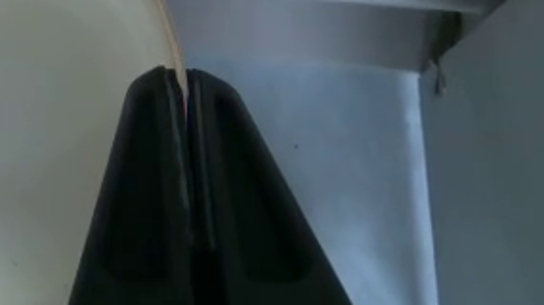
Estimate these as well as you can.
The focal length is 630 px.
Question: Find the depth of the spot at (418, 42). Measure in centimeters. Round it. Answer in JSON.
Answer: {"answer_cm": 88}

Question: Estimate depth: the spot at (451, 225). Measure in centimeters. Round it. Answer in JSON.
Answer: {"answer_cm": 76}

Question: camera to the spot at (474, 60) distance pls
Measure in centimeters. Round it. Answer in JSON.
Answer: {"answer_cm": 63}

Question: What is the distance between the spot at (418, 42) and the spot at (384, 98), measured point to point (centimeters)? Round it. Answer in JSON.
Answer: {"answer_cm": 15}

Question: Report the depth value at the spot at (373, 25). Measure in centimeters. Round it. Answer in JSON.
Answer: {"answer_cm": 88}

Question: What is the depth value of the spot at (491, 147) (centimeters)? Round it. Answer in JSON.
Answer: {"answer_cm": 60}

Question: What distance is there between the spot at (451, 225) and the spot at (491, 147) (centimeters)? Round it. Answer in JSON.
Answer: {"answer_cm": 18}

